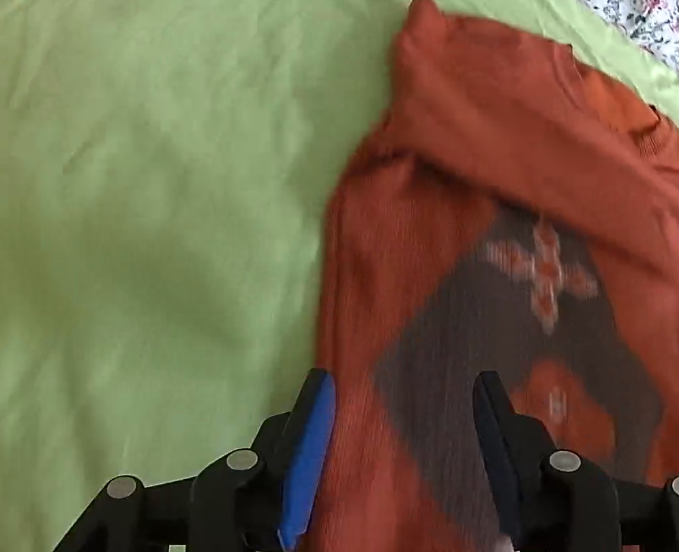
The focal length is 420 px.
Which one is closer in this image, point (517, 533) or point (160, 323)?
point (517, 533)

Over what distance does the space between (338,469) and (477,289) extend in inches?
3.90

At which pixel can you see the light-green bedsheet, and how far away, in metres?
[92,195], 0.170 metres

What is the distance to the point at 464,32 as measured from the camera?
0.31 m

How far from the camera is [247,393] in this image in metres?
0.15

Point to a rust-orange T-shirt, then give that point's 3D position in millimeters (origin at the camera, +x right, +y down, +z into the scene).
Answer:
(548, 195), at (121, -48, 222)

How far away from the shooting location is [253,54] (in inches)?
9.69

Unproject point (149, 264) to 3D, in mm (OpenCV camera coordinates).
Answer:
(-79, -4, 162)

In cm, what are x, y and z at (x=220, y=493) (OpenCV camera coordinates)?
(-2.3, 4.0, 6.9)

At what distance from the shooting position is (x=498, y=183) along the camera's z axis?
0.21 metres

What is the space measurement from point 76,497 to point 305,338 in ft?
0.36

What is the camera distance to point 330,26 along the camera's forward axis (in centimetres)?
28.2

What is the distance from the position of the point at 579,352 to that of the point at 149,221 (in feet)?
0.70

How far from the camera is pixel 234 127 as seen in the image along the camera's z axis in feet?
0.69

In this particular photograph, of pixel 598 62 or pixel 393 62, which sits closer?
pixel 393 62

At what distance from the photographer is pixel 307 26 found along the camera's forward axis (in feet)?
0.91

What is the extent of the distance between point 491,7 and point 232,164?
1.170 ft

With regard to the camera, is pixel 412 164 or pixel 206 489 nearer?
pixel 206 489

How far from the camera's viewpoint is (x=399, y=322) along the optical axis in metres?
0.16
